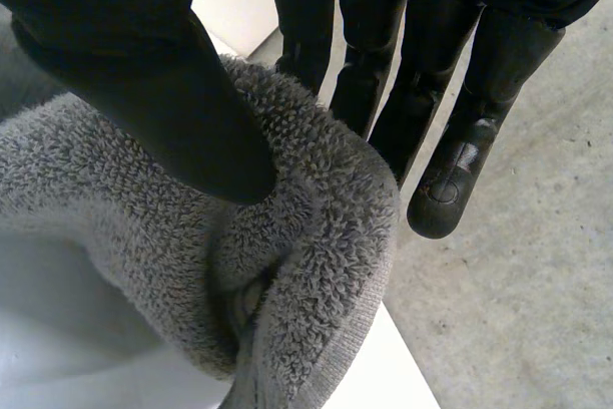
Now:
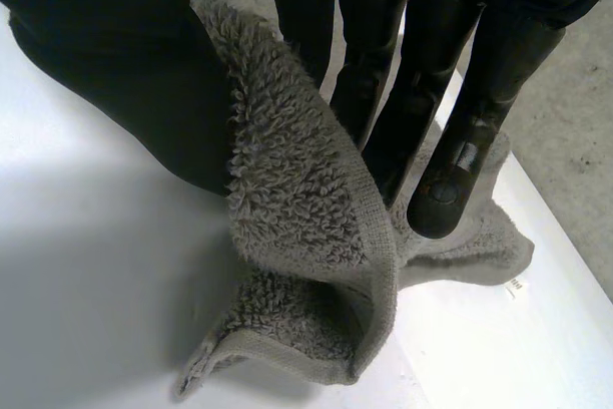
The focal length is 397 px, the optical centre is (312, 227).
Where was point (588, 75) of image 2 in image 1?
[441, 253]
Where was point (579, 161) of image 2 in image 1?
[438, 324]
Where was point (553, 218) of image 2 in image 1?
[418, 373]
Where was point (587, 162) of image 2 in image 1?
[444, 325]
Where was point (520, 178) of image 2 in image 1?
[390, 335]
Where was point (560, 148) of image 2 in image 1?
[423, 310]
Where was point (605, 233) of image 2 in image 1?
[459, 390]
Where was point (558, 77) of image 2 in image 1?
[420, 250]
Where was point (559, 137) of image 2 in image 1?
[422, 301]
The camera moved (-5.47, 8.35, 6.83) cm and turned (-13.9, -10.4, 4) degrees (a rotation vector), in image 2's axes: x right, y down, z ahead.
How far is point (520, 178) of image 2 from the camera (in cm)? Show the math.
In image 1: (390, 335)
Lens distortion: small
Corrected for the turn = (390, 335) rotated by (13.9, 10.4, -4) degrees = (469, 231)
Shift in y = 231 − 178 = 53 px
Pixels from centre = 231 − 227 = 4 px
Depth = (focal length × move down − pixels from centre × move ahead) / shift = (397 × 8.35 − 4 × 6.83) / 53 = (3314.95 − 27.32) / 53 = 3287.63 / 53 = 62.0 cm
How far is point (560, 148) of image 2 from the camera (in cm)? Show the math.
In image 1: (423, 310)
Lens distortion: small
Corrected for the turn = (423, 310) rotated by (13.9, 10.4, -4) degrees = (506, 204)
Shift in y = 204 − 148 = 56 px
Pixels from centre = 204 − 227 = -23 px
Depth = (focal length × move down − pixels from centre × move ahead) / shift = (397 × 8.35 − (-23) × 6.83) / 56 = (3314.95 − (-157.09)) / 56 = 3472.04 / 56 = 62.0 cm
